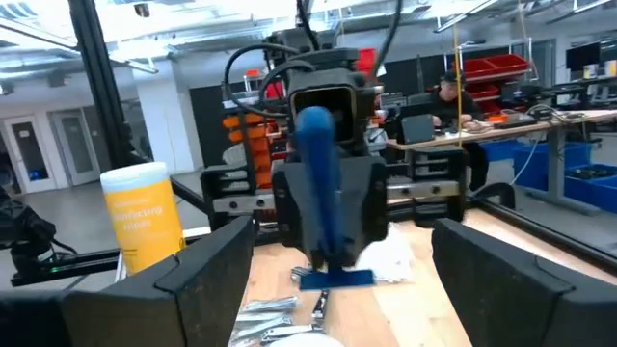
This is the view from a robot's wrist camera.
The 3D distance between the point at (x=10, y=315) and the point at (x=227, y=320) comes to 54 mm.
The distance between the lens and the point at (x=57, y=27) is 4163 mm.
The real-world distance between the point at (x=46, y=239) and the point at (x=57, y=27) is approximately 4988 mm.
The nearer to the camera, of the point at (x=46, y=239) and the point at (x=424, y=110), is the point at (x=46, y=239).
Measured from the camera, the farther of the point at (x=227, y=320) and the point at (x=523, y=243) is the point at (x=523, y=243).
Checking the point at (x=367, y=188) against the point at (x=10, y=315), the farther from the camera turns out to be the point at (x=367, y=188).
